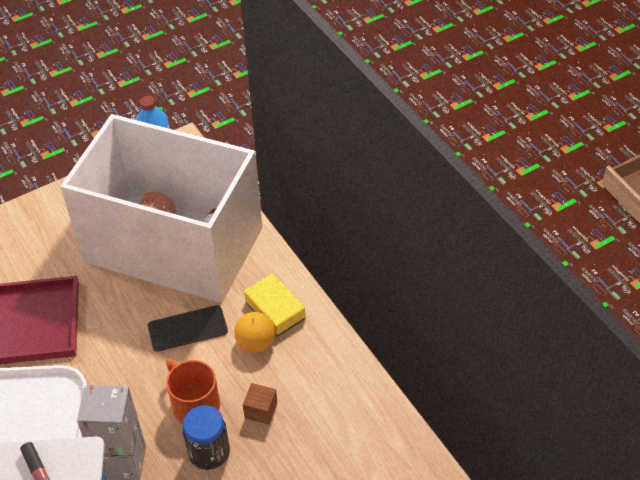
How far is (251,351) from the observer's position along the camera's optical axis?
2.030 m

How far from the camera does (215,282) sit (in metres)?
2.086

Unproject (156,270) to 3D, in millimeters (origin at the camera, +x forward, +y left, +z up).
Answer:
(2130, 311, -58)

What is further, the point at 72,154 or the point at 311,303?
the point at 72,154

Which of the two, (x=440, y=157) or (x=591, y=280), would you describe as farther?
(x=591, y=280)

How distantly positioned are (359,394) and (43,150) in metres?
1.990

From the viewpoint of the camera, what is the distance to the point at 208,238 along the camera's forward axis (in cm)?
198.8

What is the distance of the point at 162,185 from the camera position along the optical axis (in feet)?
7.390

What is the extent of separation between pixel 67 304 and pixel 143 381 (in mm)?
238

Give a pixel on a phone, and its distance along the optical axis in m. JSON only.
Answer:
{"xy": [187, 328], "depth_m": 2.085}

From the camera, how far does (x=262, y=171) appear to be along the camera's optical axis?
2666mm

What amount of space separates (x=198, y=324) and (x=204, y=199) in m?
0.280

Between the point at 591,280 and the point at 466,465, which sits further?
the point at 591,280

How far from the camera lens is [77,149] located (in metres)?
3.636

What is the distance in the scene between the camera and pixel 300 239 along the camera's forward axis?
2.633 m

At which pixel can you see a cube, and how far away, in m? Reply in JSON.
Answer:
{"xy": [260, 403], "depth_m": 1.933}

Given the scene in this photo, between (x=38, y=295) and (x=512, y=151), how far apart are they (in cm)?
187.7

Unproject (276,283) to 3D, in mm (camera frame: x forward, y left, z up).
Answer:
(2111, 82, -82)

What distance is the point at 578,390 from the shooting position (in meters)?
1.737
